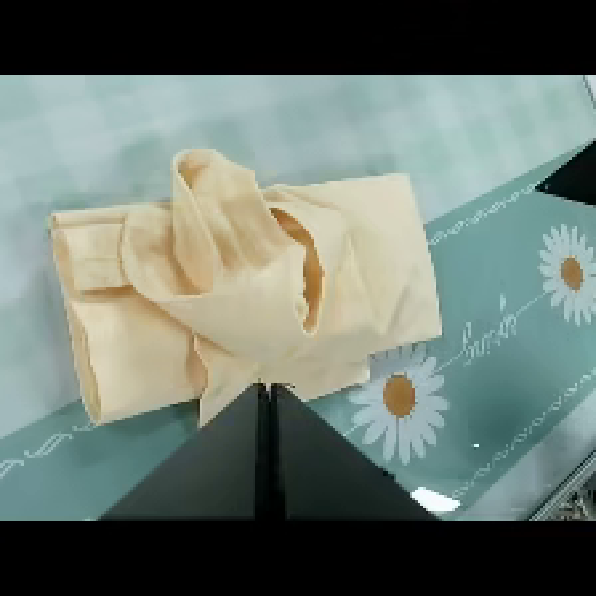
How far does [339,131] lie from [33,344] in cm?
33.3

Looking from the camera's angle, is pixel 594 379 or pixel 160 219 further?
pixel 594 379

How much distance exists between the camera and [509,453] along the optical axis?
0.643 m

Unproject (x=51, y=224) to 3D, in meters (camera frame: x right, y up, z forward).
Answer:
(-0.150, 0.056, 0.425)

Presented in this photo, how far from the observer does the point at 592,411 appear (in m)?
0.722

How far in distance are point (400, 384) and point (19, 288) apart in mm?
336

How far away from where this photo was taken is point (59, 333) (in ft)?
1.435

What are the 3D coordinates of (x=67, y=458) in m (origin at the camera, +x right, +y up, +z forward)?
(-0.141, -0.101, 0.428)

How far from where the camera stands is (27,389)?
1.383 ft

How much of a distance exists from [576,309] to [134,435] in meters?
0.534

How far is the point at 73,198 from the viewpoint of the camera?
45.6 cm

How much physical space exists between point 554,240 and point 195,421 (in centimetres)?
48.6

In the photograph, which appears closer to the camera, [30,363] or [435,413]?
[30,363]

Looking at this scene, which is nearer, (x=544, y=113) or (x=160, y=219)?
(x=160, y=219)

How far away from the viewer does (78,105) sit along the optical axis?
0.467m

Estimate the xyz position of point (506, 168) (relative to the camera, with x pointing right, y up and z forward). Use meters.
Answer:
(0.254, 0.155, 0.709)

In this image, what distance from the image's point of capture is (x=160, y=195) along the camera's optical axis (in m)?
0.491

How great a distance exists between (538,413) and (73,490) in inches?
18.97

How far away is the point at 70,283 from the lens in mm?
400

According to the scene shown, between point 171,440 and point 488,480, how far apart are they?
0.330 meters

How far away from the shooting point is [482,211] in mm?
678
